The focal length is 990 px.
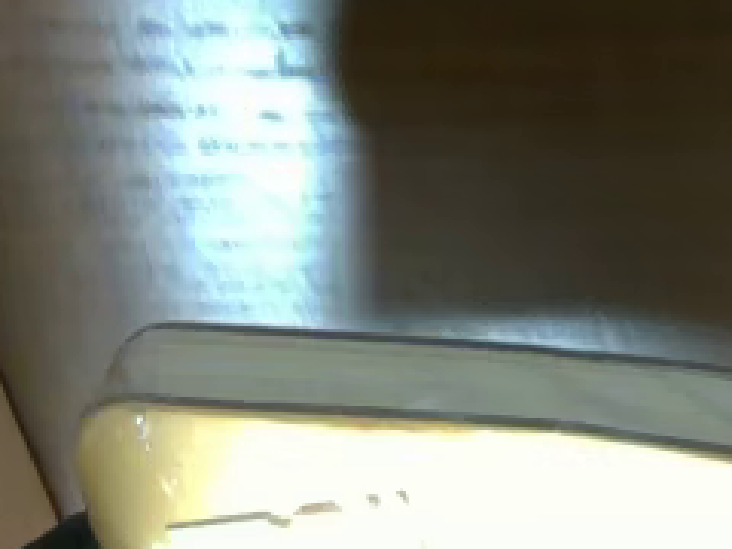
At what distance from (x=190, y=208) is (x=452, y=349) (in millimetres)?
67

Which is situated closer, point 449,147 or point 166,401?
point 166,401

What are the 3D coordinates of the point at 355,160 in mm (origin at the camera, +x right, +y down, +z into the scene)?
(-1, -15, 132)

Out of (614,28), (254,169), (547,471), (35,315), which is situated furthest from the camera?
(35,315)

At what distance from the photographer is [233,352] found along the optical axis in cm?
8.6

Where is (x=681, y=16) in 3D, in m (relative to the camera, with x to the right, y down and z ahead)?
(0.037, -0.031, 0.112)

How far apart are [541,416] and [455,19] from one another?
58 millimetres

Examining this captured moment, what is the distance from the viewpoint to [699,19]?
0.365 ft

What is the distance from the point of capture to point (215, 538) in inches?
3.49

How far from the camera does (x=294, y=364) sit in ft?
0.277

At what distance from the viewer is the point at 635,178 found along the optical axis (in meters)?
0.126

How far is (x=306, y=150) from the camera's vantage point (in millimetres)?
132

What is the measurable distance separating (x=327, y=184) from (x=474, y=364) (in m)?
0.058

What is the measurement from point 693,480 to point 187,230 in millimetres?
88

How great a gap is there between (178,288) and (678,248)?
2.86 inches

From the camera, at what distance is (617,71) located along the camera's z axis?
0.118 metres

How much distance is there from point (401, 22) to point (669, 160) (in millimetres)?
39

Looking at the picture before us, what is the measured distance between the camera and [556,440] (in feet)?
0.249

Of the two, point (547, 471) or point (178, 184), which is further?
point (178, 184)

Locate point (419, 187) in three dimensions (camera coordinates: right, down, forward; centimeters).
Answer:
(0.8, -1.2, 13.3)

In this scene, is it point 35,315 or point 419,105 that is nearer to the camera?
point 419,105

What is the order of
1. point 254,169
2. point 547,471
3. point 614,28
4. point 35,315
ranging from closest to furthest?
point 547,471 → point 614,28 → point 254,169 → point 35,315

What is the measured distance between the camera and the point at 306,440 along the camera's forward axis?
0.266 feet
